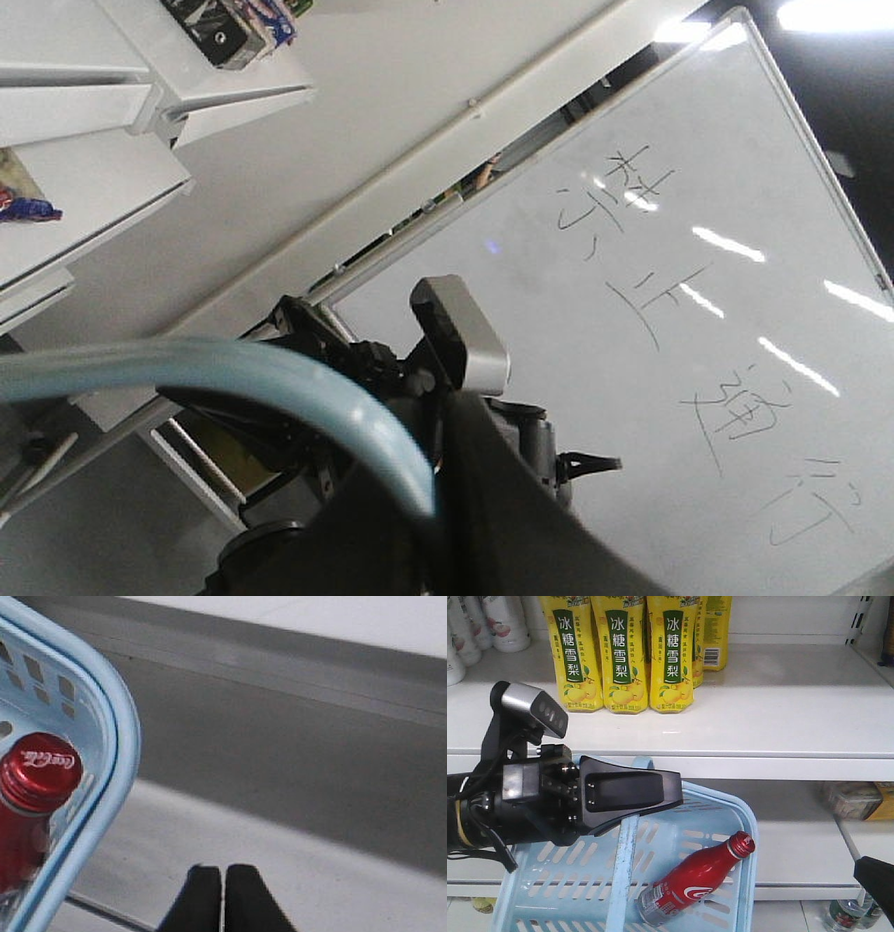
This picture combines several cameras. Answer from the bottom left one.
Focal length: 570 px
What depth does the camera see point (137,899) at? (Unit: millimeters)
Estimated at 442 mm.
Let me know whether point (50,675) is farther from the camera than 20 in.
No
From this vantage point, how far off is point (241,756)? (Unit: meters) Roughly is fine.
I'd say 0.58 m.
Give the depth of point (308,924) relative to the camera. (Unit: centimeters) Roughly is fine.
It's roughly 42 cm from the lens.
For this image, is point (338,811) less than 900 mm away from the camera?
Yes
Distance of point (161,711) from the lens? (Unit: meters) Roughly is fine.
That's 0.64 m.
